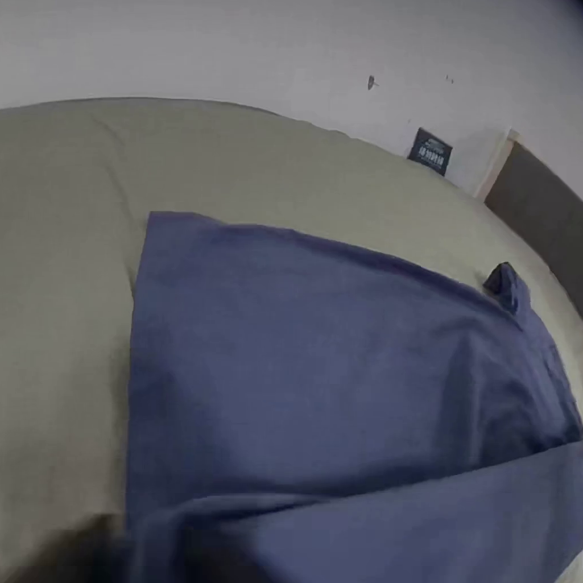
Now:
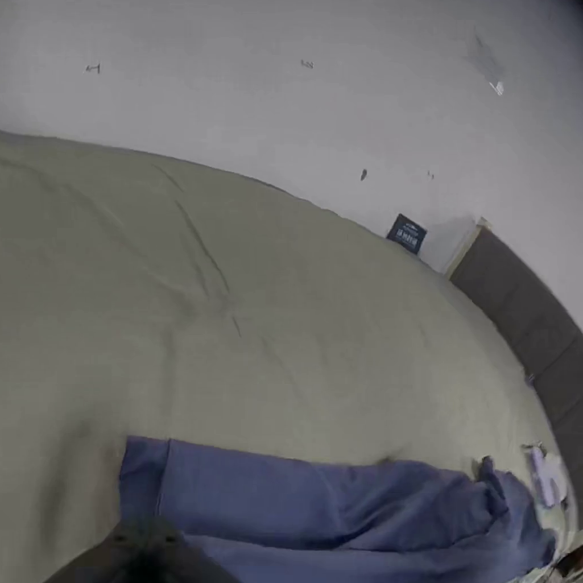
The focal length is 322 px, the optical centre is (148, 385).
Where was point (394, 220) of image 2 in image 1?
[414, 137]
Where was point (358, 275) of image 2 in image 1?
[417, 235]
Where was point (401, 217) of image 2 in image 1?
[421, 132]
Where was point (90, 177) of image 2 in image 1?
out of view
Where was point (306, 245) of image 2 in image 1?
[335, 195]
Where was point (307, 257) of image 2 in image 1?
[345, 222]
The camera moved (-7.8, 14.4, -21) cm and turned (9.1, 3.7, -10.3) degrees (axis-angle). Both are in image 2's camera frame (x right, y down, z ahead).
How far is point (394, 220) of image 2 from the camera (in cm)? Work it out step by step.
In image 1: (414, 137)
Lens distortion: too large to triangulate
Depth by eye ≈ 91.0 cm
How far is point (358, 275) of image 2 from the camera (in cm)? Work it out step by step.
In image 1: (417, 235)
Lens distortion: too large to triangulate
Depth by eye ≈ 53.8 cm
